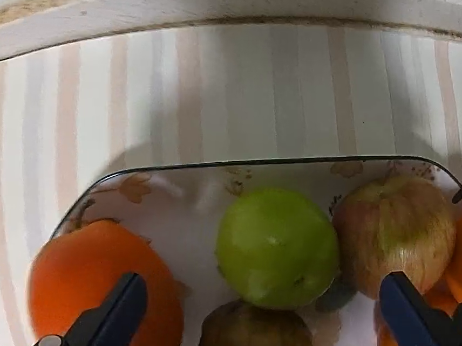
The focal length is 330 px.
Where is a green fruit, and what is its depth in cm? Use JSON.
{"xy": [276, 250], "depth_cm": 13.0}
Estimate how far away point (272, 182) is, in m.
0.172
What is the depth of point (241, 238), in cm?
13.5
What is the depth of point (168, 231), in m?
0.177
